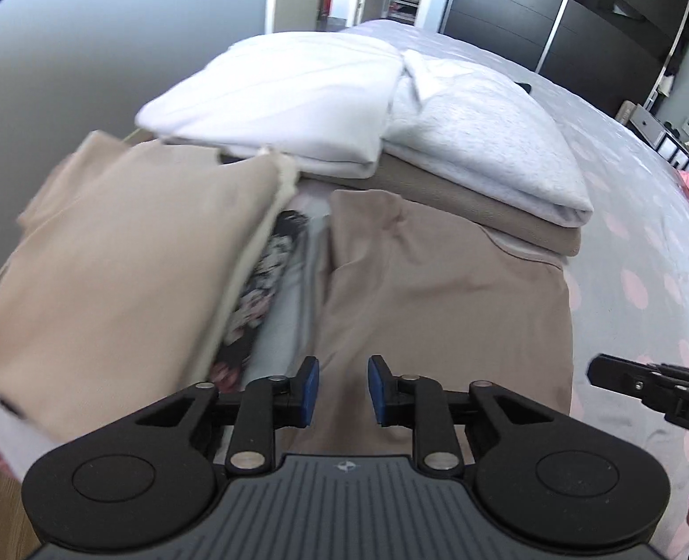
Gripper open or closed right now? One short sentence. The gripper is open.
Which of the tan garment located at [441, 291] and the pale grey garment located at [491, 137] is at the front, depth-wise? the tan garment
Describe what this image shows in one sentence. A black gripper is in front of several folded garments in tan, white, pale grey and other colours, laid out on a patterned bed cover.
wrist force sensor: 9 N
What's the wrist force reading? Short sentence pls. The wrist force sensor reads 9 N.
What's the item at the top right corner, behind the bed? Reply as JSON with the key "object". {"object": "dark panelled sliding doors, like a wardrobe"}
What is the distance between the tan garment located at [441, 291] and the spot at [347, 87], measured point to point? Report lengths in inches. 9.3 inches
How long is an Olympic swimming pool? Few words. 50 metres long
